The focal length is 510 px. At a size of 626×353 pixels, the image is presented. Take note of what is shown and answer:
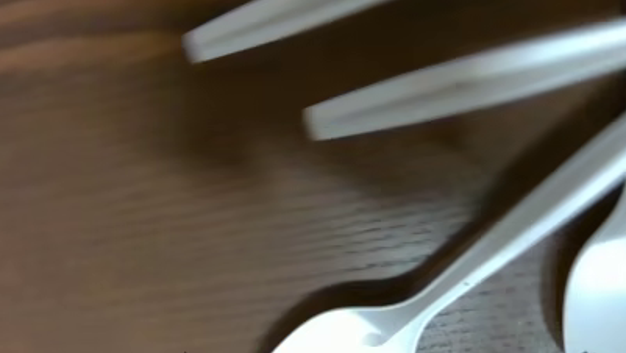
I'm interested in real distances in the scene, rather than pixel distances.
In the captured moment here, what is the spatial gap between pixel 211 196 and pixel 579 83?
0.353 feet

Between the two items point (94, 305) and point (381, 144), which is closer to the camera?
point (381, 144)

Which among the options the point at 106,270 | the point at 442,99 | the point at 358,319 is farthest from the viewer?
the point at 106,270

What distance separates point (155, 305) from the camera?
168 mm

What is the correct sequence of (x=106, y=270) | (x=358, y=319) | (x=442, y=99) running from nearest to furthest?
(x=442, y=99) < (x=358, y=319) < (x=106, y=270)

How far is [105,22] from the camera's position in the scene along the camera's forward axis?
14.9 cm

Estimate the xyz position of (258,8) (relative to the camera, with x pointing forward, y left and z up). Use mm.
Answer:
(139, 14, 44)

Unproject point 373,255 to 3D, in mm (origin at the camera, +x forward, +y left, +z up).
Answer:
(148, -18, -23)

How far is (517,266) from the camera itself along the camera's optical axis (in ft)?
0.459

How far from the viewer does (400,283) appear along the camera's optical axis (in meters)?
0.149

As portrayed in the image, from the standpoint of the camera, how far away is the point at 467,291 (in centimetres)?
14.5

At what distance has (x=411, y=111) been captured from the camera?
5.01 inches

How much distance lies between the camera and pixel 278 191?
0.492ft

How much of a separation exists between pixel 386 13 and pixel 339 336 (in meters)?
0.091

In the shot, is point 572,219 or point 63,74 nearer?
point 572,219

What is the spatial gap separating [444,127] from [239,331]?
91 millimetres

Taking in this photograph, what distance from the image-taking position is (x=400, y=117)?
13.0 cm

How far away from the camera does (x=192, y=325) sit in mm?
167

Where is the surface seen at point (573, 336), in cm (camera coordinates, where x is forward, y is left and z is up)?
(13.2, -7.4, -4.5)

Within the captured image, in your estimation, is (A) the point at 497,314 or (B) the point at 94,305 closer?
(A) the point at 497,314

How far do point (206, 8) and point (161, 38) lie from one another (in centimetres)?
1.5
